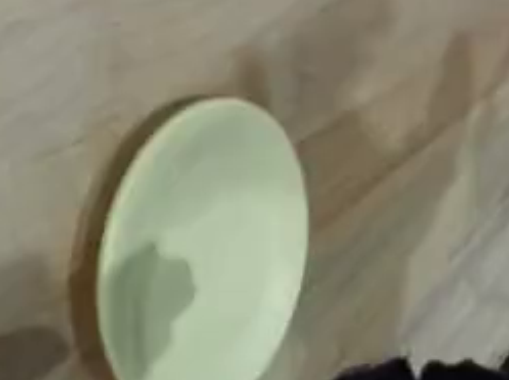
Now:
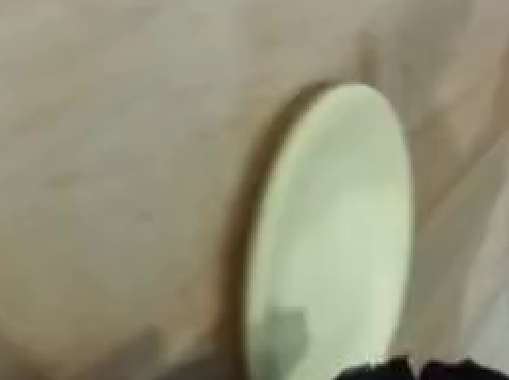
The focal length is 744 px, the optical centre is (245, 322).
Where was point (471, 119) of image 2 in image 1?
[400, 116]
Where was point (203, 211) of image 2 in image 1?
[52, 216]
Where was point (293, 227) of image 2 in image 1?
[158, 227]
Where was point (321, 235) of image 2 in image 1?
[198, 233]
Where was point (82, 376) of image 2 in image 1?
out of view
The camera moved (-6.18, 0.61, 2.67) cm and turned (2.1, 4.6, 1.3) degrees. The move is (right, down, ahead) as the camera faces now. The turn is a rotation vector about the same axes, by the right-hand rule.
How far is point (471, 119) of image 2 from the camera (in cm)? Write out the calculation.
Match in image 1: (400, 116)
Lens distortion: small
With the camera's turn undone = (400, 116) rotated by (-2.1, -4.6, -1.3) degrees = (333, 145)
Shift in x = 333 - 471 = -138 px
Pixels from centre = 333 - 245 = 88 px
Depth = (focal length * move right - pixels from centre * move ahead) / shift = (744 * (-6.18) - 88 * 2.67) / (-138) = (-4597.92 - 234.96) / (-138) = -4832.88 / (-138) = 35.0 cm
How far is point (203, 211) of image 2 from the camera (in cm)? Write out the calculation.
Match in image 1: (52, 216)
Lens distortion: small
With the camera's turn undone = (52, 216) rotated by (-2.1, -4.6, -1.3) degrees = (-14, 247)
Shift in x = -14 - 203 = -217 px
Pixels from centre = -14 - 245 = -259 px
Depth = (focal length * move right - pixels from centre * move ahead) / shift = (744 * (-6.18) - (-259) * 2.67) / (-217) = (-4597.92 - (-691.53)) / (-217) = -3906.39 / (-217) = 18.0 cm
